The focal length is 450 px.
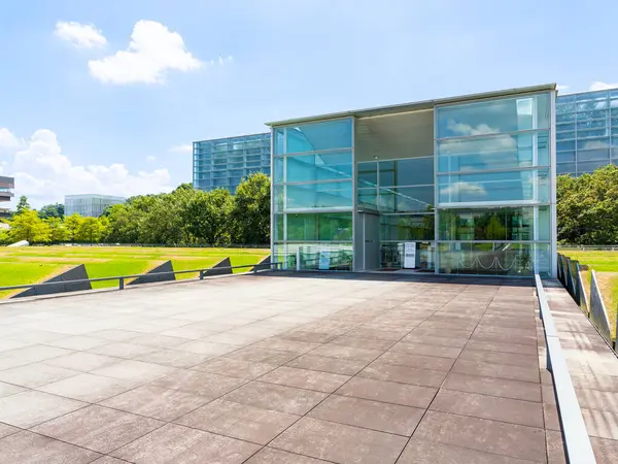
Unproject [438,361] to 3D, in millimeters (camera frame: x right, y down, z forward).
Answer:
(2054, 2054, 7207)

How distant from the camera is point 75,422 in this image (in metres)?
4.91

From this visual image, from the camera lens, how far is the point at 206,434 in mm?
4566

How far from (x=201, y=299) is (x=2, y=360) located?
7.12 m

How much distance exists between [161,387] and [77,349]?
2922 millimetres

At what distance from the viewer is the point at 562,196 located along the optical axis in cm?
6575

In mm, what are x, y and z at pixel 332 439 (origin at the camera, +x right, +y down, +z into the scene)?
(227, 2037, 4453)

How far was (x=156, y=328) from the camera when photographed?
32.1ft

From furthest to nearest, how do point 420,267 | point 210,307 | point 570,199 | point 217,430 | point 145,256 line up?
point 570,199
point 145,256
point 420,267
point 210,307
point 217,430

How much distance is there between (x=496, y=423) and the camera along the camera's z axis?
190 inches

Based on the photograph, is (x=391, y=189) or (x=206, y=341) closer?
(x=206, y=341)

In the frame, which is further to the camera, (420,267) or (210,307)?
(420,267)

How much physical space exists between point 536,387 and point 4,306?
1333cm

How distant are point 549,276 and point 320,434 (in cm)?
2014

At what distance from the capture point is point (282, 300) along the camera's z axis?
1410cm

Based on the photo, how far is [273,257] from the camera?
1071 inches

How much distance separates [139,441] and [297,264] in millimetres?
22356

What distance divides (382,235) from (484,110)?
985cm

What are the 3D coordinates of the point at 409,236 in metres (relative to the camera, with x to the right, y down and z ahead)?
(6.33, 0.29, 28.58)

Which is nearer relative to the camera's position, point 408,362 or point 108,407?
point 108,407

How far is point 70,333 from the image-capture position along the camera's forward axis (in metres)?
9.25

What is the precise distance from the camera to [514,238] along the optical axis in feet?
71.5

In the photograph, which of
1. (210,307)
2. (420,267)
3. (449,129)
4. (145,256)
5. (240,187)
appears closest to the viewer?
(210,307)
